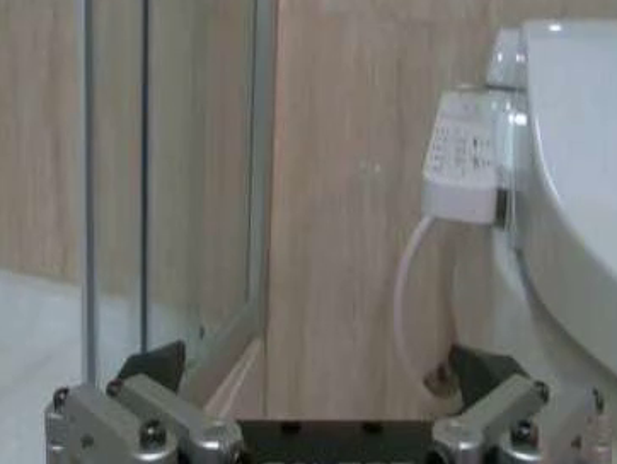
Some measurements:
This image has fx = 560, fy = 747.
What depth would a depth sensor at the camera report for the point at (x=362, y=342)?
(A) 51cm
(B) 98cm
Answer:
B
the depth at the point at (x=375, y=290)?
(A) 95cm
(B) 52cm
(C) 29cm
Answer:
A
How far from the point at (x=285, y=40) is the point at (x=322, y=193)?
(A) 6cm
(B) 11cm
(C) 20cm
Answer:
C
